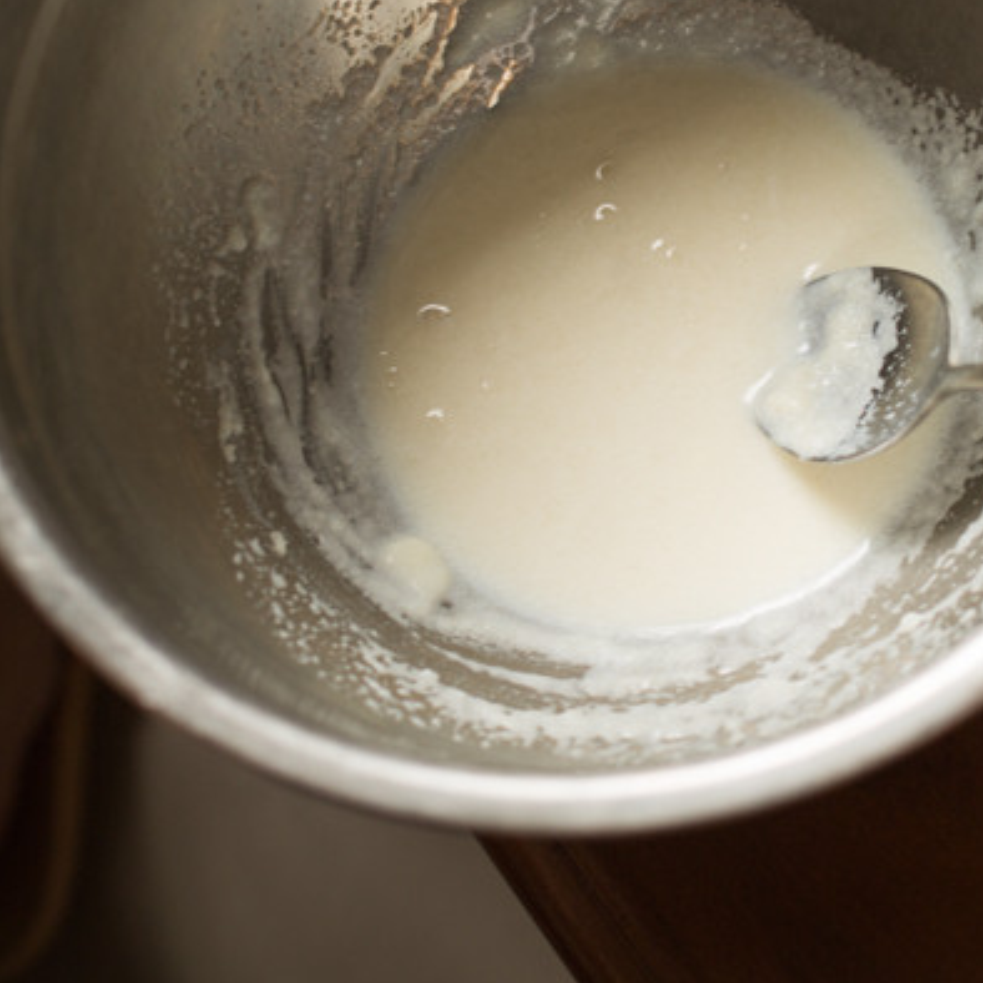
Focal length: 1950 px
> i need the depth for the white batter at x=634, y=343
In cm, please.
Approximately 35.3 centimeters
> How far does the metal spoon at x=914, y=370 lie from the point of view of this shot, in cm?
Approximately 33.2 centimeters
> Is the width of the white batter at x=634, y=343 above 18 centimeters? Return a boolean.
False
